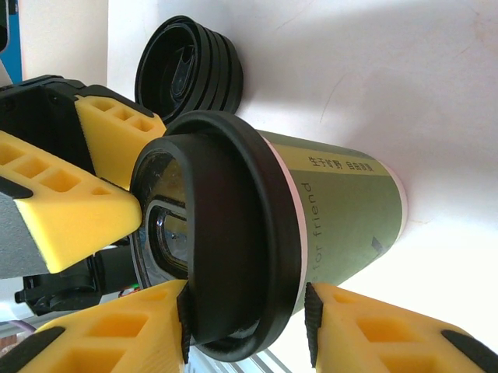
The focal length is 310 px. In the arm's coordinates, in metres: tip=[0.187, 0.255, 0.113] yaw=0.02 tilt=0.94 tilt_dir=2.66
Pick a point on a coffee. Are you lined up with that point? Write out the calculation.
Coffee: at (342, 209)
Spot straight below the gripper: (251, 295)
Offset right in the image ≈ 0.009 m
Offset up in the image ≈ 0.025 m
Image right, in the arm's axes = (cos(yaw), sin(yaw)) = (cos(0.02), sin(0.02)) = (1.000, 0.020)
Image up, in the arm's axes = (-sin(yaw), cos(yaw)) = (-0.020, 1.000)
Move = offset right × image right + offset up × image up = 0.009 × (1.000, 0.020) + 0.025 × (-0.020, 1.000) = (0.008, 0.025) m
Goal = tip + move = (0.187, 0.255) + (0.008, 0.025) = (0.195, 0.280) m
Length of the move = √(0.008² + 0.025²) = 0.026 m
Lined up (within 0.02 m)? 0.026 ≥ 0.02, so no
